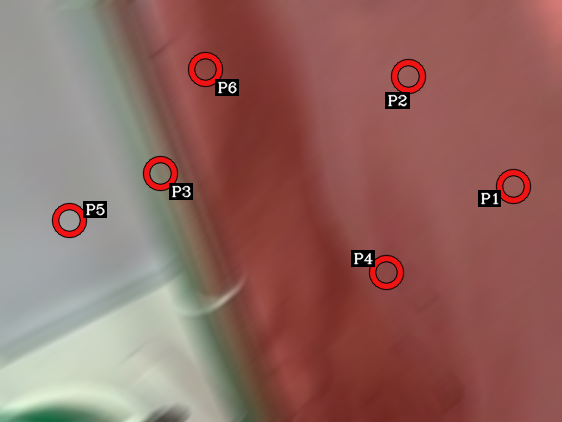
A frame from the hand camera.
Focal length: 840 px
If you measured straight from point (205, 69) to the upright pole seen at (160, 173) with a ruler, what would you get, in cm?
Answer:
20.8cm
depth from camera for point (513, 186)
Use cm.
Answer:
20.1cm
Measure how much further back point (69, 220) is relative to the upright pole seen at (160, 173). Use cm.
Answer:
35.8cm
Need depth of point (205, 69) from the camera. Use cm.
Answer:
49.0cm
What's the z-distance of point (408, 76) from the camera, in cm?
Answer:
24.3cm
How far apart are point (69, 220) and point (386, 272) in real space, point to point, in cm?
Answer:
31.7cm
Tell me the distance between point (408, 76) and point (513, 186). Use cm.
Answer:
5.6cm
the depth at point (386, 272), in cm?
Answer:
40.4cm
